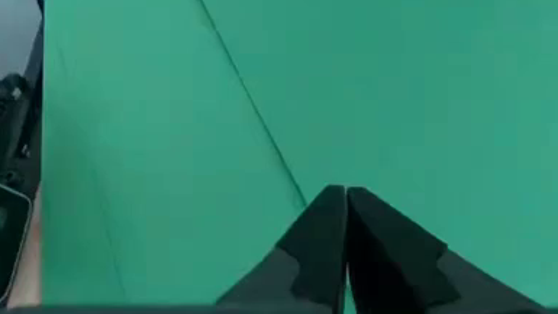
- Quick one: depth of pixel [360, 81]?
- It's 257 millimeters away.
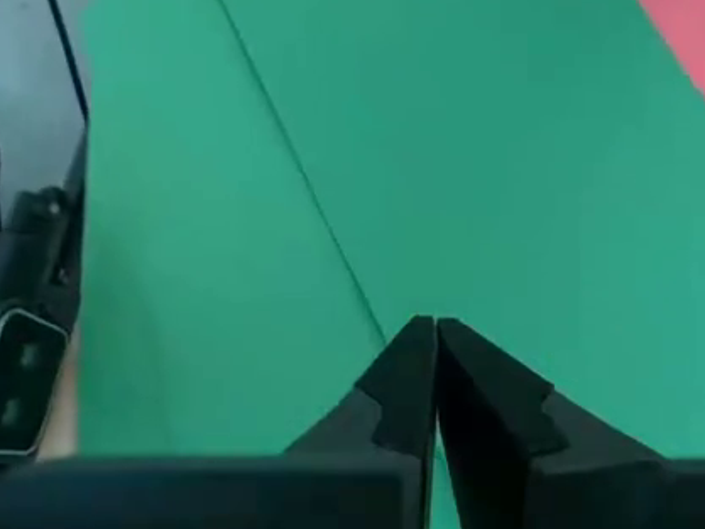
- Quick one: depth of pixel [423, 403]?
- It's 68 millimeters away.
